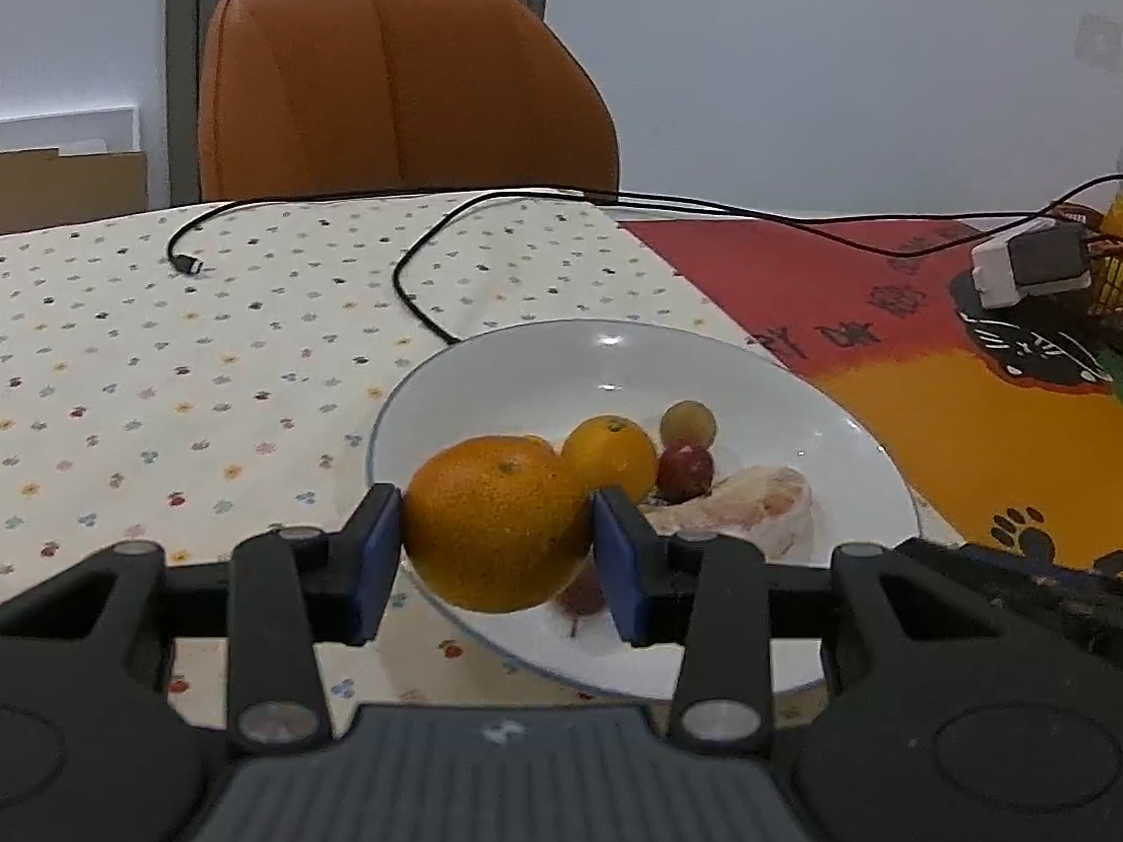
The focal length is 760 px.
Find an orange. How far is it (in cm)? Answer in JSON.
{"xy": [495, 522], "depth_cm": 13.3}
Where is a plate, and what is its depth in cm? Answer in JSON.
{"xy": [731, 376], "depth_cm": 33.9}
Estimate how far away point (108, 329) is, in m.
0.371
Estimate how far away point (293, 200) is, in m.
0.543
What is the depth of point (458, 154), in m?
0.771
